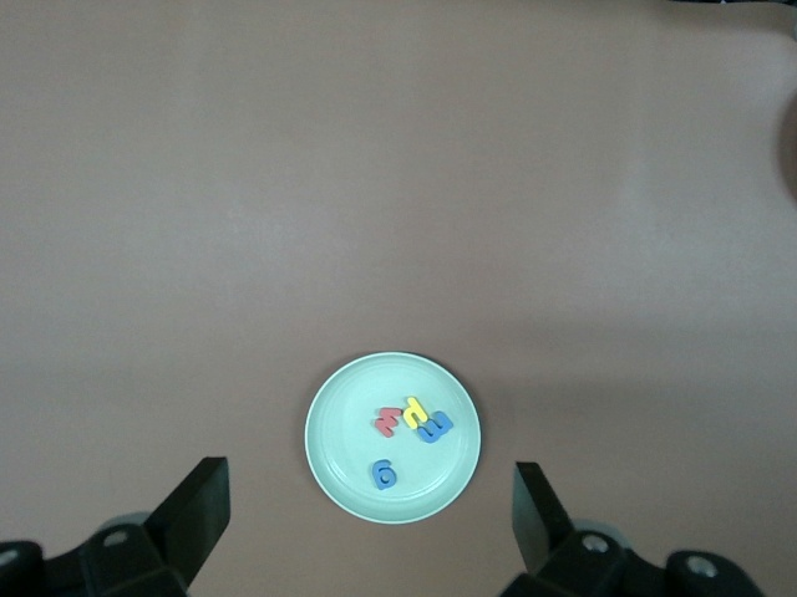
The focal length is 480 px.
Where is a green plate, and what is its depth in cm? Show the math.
Position in the image: (336, 448)
Opposite edges: (305, 438), (481, 438)
Span in the image = 481 − 305 = 176 px
Actual span ≈ 20.0 cm
Depth = focal length × actual span / span in the image = 480 × 20.0 / 176 = 54.5 cm
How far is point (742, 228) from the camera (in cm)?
55.9
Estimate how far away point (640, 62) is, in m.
0.550
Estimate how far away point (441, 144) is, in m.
0.556
